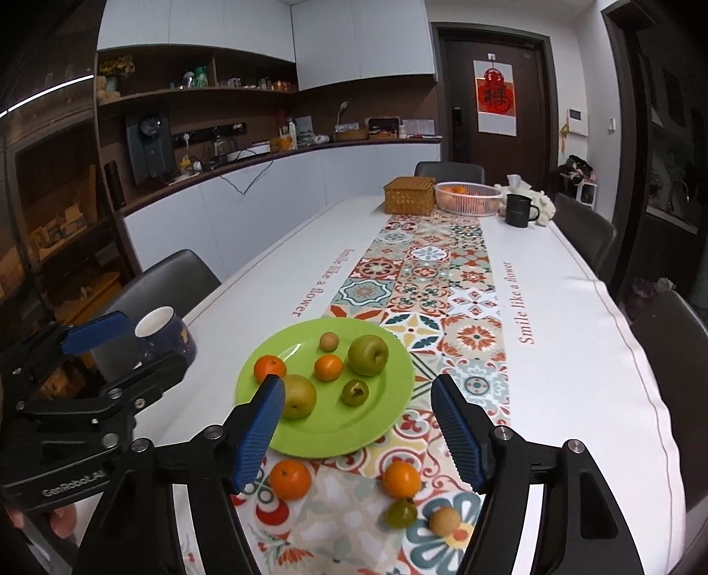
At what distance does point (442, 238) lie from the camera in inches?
27.56

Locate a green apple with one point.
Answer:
[368, 354]

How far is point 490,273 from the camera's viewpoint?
1.733ft

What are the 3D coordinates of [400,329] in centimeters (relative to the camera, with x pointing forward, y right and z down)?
(41.4, 6.4, 3.8)

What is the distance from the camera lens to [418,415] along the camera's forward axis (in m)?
0.287

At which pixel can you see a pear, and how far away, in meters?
(298,396), 0.272 meters

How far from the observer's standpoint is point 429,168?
4.122ft

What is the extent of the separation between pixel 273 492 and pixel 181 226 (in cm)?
108.0

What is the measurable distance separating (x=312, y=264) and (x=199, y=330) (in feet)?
0.975

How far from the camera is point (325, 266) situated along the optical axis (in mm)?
619

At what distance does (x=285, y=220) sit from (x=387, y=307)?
52.99 inches

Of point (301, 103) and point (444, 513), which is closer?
point (444, 513)

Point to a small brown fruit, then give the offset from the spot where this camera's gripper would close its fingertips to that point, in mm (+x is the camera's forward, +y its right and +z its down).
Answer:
(444, 519), offset (37, 71, 143)

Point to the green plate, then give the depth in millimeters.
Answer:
(375, 425), 263 millimeters

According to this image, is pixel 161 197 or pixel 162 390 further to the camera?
pixel 161 197

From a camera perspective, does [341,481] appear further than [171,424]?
No

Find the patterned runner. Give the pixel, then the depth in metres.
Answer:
[424, 282], 0.518 metres

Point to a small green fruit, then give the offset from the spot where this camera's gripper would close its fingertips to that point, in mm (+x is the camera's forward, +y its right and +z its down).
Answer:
(401, 514), offset (49, 35, 140)

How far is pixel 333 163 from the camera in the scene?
1911mm

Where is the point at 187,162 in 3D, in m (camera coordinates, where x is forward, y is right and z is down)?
(1.152, -0.955, -0.797)

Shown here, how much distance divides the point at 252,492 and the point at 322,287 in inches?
15.59

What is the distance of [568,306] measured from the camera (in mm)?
408

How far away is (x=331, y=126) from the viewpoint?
197.9 centimetres
